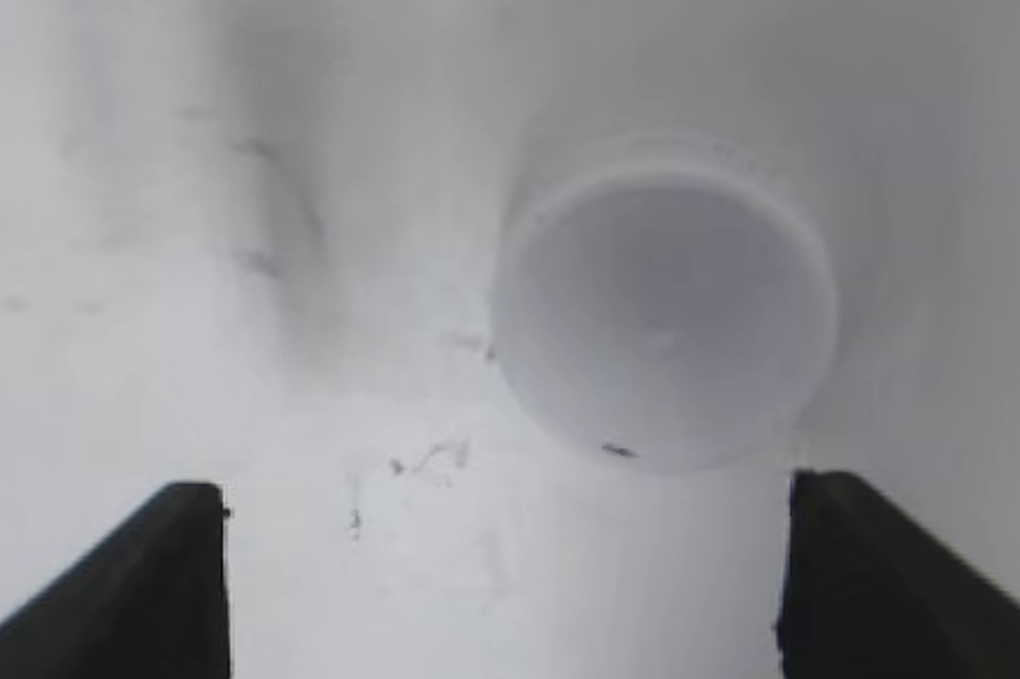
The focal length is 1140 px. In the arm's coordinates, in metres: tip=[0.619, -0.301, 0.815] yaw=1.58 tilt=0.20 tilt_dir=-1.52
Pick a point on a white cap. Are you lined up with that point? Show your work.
White cap: at (665, 310)
Where the gripper would land: (545, 439)
Offset right in the image ≈ 0.014 m
Offset up in the image ≈ 0.022 m
Image right, in the arm's axes = (cos(yaw), sin(yaw)) = (cos(1.58), sin(1.58)) = (-0.009, 1.000)
Image up, in the arm's axes = (-sin(yaw), cos(yaw)) = (-1.000, -0.009)
Move = offset right × image right + offset up × image up = 0.014 × (-0.009, 1.000) + 0.022 × (-1.000, -0.009) = (-0.022, 0.014) m
Target = tip + move = (0.619, -0.301) + (-0.022, 0.014) = (0.597, -0.287) m
Distance to move = √((-0.022)² + 0.014²) = 0.026 m
Lined up (within 0.02 m)? 0.026 ≥ 0.02, so no
